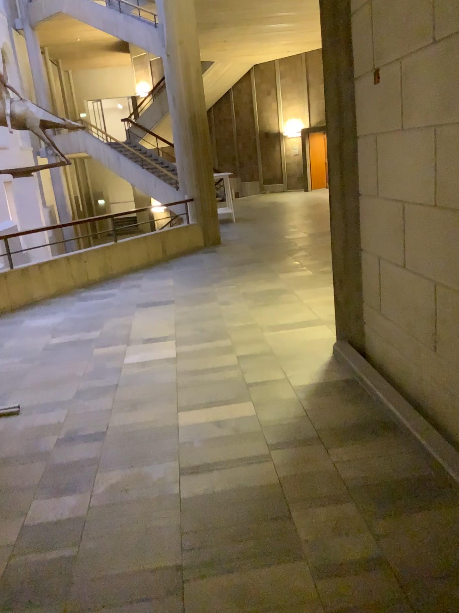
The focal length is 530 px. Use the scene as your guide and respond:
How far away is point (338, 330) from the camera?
4.37 m

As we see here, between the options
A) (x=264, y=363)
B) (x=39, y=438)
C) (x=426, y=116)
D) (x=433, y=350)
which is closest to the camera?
(x=426, y=116)

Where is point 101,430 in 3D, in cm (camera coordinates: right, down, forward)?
(-80, 78, 335)

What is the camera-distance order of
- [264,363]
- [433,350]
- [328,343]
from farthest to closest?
[328,343] → [264,363] → [433,350]

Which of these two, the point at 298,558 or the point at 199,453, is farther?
the point at 199,453

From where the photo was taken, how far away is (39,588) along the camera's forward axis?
213 cm

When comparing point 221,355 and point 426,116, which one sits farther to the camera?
point 221,355

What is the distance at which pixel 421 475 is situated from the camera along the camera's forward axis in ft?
8.48

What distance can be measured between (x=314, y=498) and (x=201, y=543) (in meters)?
0.57

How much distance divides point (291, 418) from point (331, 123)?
2.11 m

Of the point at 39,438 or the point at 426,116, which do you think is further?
the point at 39,438

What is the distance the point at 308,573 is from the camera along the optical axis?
2.07 meters

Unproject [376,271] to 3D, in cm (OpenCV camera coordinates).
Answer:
(102, -25, 367)

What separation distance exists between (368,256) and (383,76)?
1212mm

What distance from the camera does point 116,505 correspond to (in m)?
2.60

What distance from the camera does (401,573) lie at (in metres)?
2.02

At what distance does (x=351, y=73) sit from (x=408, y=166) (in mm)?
1092

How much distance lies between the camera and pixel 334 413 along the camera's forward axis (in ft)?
10.8

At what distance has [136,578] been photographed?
7.01 feet

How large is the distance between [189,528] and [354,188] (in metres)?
2.61

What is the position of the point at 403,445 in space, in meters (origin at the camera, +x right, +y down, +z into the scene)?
(0.93, 0.75, 2.85)

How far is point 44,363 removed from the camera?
15.4ft

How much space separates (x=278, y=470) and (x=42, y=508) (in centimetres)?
120
